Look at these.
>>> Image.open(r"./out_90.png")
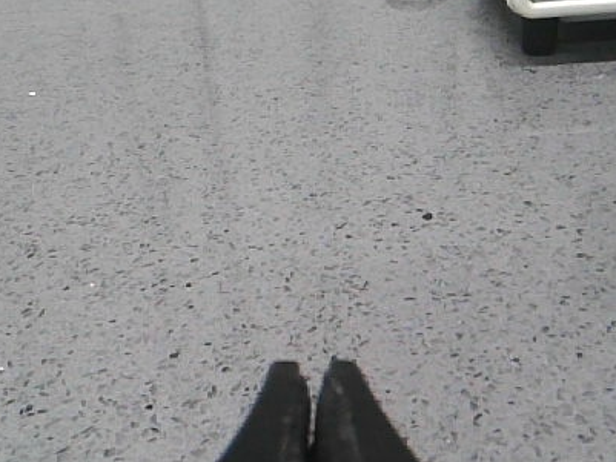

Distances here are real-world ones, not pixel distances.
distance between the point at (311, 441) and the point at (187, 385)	12 cm
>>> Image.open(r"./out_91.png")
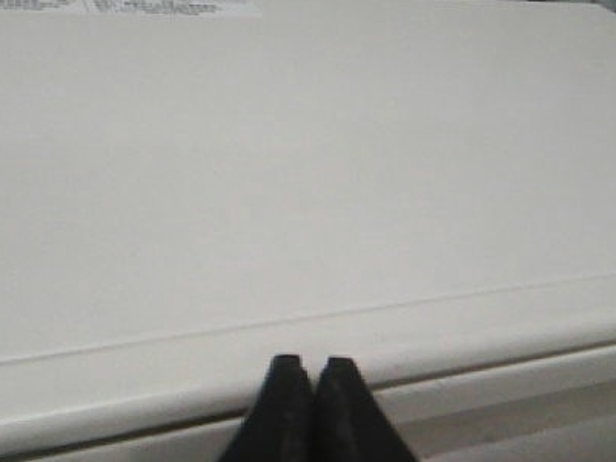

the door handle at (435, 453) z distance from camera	13 cm
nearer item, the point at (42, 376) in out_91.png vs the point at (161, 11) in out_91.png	the point at (42, 376) in out_91.png
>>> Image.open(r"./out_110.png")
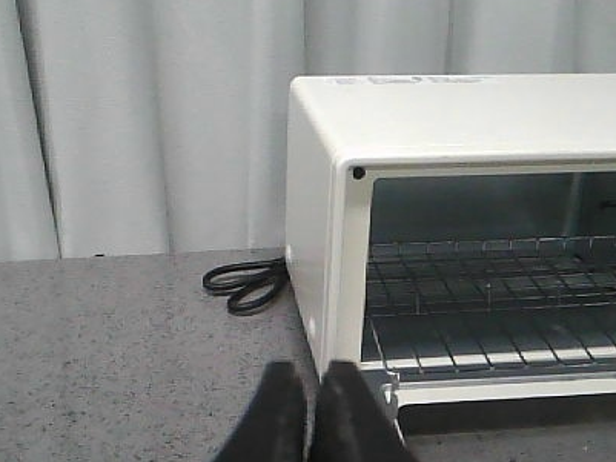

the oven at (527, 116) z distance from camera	54 cm
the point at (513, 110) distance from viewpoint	56 cm
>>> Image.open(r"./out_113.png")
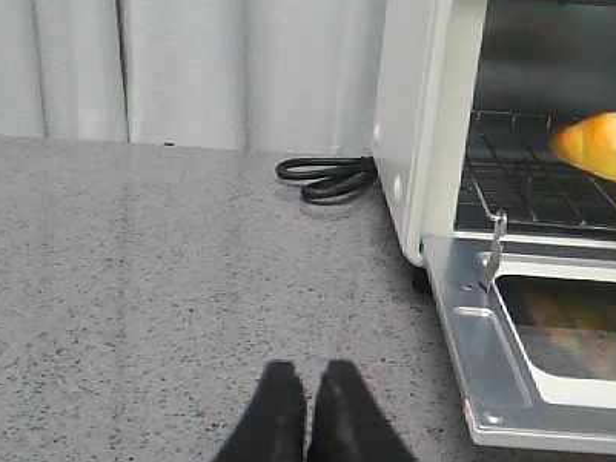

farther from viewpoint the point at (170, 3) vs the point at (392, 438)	the point at (170, 3)
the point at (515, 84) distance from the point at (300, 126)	20 cm
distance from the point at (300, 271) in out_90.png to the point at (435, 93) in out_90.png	15 cm
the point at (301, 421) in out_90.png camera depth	9 cm
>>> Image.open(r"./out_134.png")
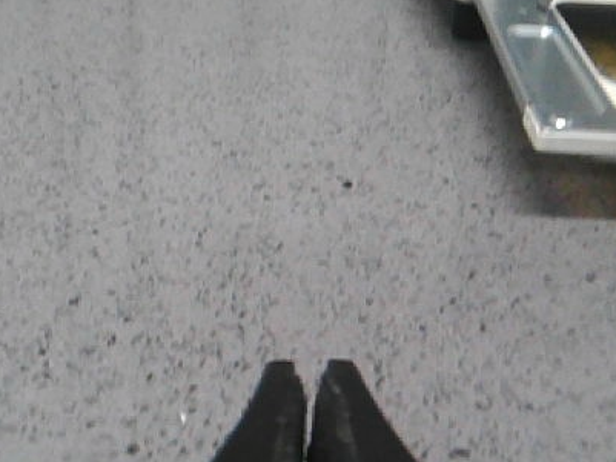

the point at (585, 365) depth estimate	20 cm
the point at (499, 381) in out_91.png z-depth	15 cm
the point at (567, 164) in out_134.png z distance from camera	29 cm
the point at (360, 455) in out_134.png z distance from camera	9 cm
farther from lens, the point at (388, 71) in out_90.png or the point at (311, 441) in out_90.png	the point at (388, 71) in out_90.png
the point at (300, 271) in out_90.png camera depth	25 cm
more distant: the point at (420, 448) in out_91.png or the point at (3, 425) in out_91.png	the point at (420, 448) in out_91.png
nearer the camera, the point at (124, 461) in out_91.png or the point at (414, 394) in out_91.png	the point at (124, 461) in out_91.png
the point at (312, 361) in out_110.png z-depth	61 cm
